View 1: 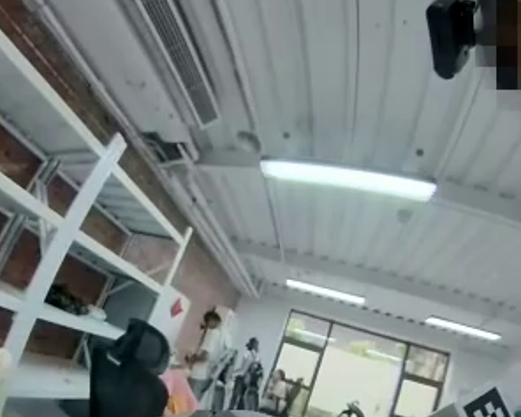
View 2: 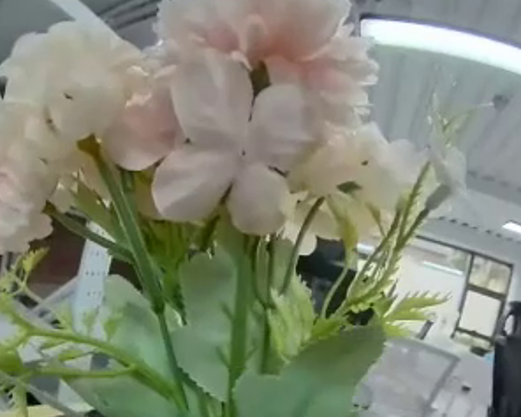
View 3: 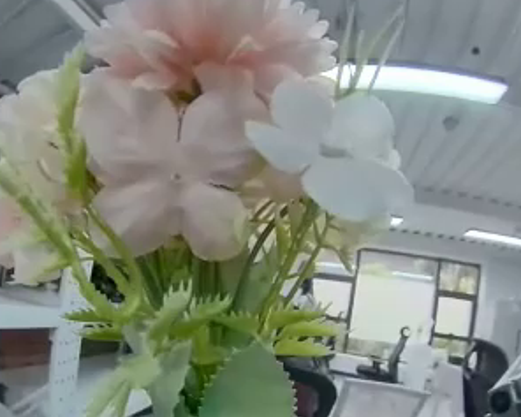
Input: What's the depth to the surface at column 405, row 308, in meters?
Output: 4.7 metres.
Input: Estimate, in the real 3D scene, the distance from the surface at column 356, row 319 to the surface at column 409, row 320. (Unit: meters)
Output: 1.0 metres.
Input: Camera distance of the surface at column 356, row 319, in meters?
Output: 4.8 metres.
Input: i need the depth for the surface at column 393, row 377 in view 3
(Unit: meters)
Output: 3.1 metres.
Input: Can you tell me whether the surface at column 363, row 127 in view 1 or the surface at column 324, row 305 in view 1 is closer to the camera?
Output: The surface at column 363, row 127 in view 1.
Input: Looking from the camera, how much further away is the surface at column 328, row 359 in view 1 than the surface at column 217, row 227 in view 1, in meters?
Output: 1.6 metres.
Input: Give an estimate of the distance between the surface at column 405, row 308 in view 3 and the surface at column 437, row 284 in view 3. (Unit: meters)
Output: 0.8 metres.
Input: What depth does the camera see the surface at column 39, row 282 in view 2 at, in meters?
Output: 1.0 metres.
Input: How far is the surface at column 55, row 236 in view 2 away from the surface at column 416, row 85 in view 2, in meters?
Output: 2.9 metres.
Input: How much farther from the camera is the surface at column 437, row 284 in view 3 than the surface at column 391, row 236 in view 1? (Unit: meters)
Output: 1.8 metres.
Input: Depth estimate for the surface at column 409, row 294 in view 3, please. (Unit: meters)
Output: 4.8 metres.
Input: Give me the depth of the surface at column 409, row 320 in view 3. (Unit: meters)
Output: 4.6 metres.
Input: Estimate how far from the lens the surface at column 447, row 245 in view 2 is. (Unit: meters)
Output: 4.7 metres.
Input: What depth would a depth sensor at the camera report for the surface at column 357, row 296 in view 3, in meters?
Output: 4.9 metres.
